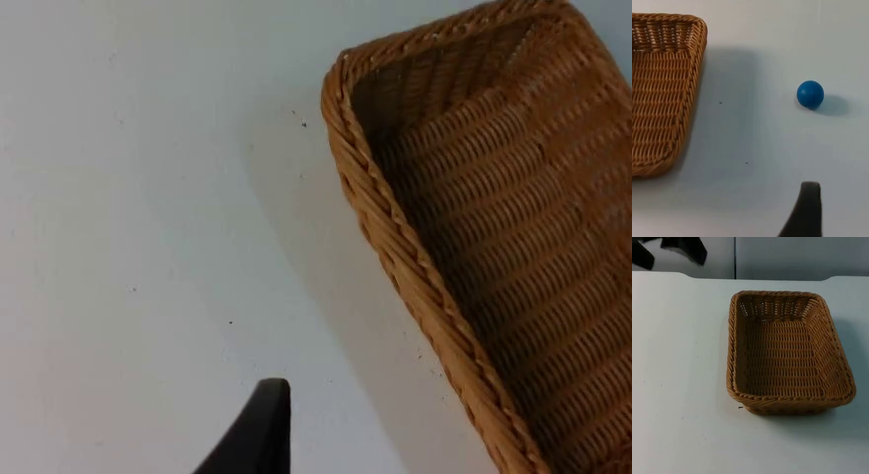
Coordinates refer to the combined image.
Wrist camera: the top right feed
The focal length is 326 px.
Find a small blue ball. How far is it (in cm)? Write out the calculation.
Location: (810, 93)
Opposite edges: (810, 80), (810, 109)
Apparent size = 109 − 80 = 29 px
Real size ≈ 4.5 cm
Depth = focal length × real size ÷ apparent size = 326 × 4.5 ÷ 29 = 50.6 cm
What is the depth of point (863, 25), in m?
0.677
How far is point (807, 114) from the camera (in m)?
0.520
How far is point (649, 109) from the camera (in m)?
0.501
